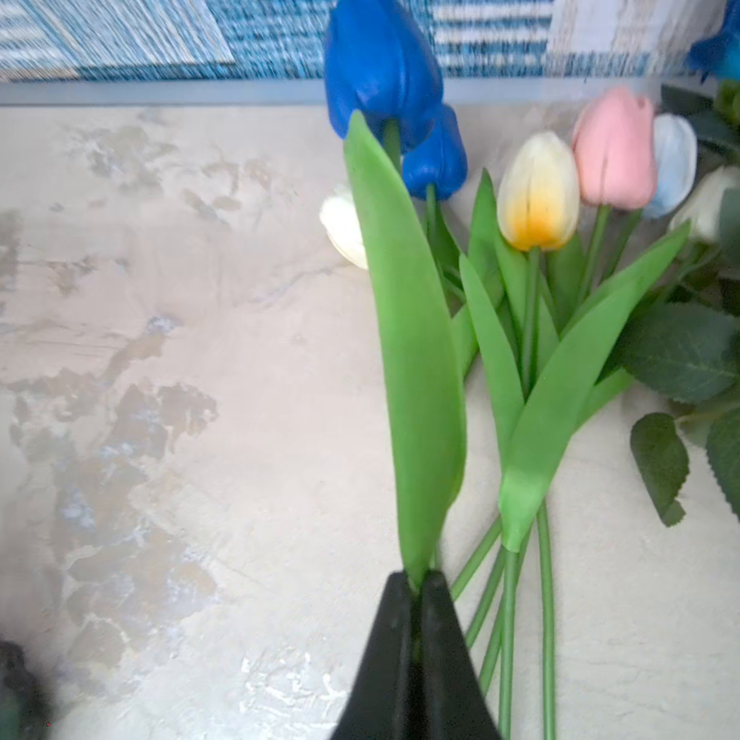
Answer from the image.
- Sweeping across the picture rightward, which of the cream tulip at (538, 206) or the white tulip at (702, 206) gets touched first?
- The cream tulip.
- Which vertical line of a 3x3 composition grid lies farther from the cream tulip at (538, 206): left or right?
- Left.
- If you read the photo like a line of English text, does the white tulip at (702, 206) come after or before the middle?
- After.
